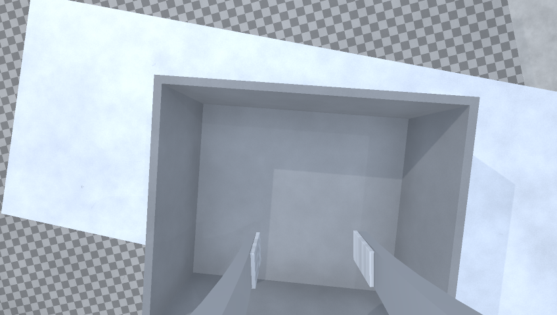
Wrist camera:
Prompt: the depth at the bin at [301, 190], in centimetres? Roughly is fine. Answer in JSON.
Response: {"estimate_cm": 24}

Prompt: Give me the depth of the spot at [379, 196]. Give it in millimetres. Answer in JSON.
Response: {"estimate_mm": 240}

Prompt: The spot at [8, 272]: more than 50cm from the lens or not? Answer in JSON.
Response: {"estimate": false}

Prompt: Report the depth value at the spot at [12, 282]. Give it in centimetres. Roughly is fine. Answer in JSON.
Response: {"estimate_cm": 27}

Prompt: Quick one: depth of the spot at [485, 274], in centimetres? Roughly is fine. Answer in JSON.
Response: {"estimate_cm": 24}

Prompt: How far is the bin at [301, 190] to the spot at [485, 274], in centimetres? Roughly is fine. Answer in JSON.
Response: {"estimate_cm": 20}

